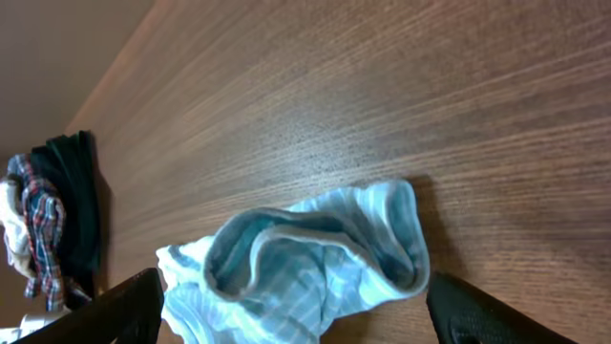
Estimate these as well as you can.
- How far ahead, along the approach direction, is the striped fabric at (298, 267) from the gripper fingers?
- 5.8 cm
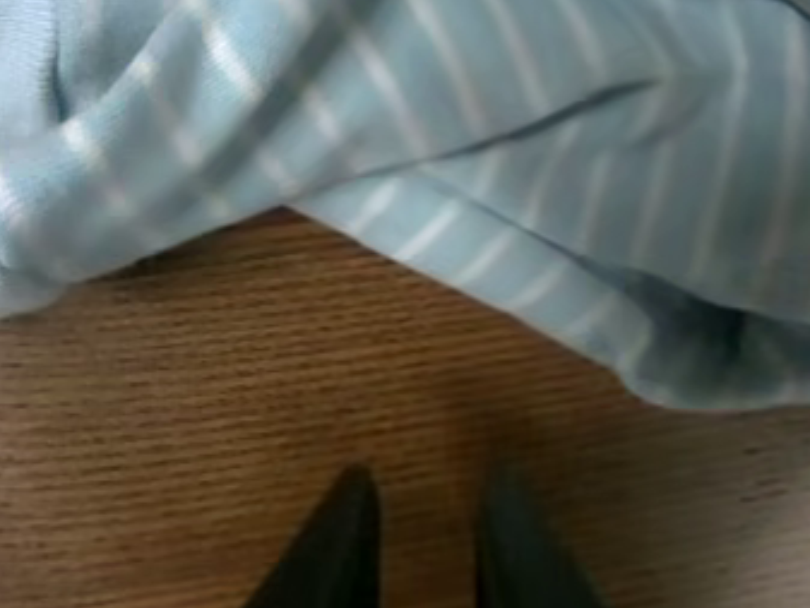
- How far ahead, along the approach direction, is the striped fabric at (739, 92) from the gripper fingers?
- 5.1 cm
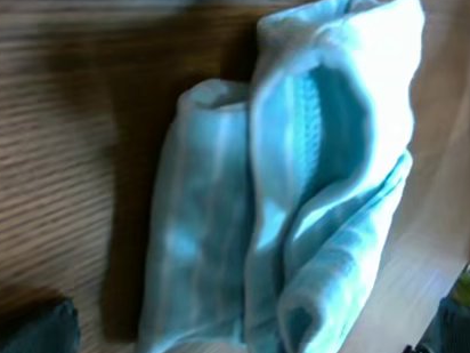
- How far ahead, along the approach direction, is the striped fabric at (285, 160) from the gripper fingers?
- 1.8 cm
